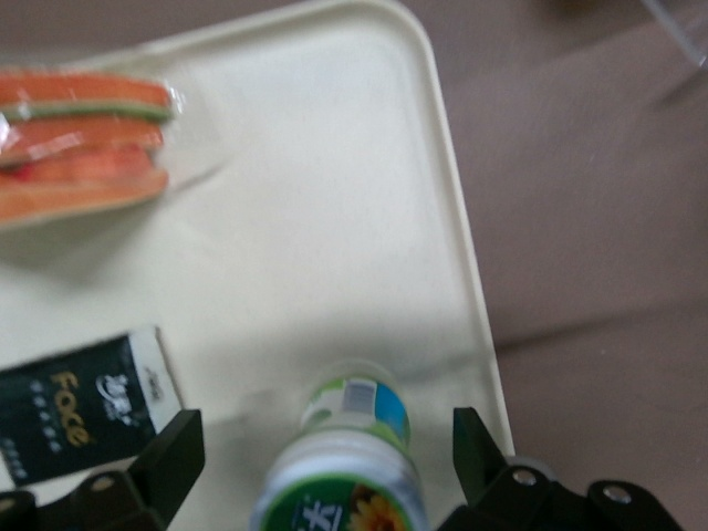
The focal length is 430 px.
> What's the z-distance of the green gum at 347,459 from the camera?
12.1 cm
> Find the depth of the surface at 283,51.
19.6 cm
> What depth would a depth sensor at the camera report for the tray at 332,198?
19.8 cm
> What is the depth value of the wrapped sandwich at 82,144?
16.0 cm
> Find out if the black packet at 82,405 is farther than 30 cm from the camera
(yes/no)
no
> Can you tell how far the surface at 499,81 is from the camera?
19.2 cm
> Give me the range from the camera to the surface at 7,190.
13.7 cm
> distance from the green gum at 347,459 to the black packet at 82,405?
12.9 cm
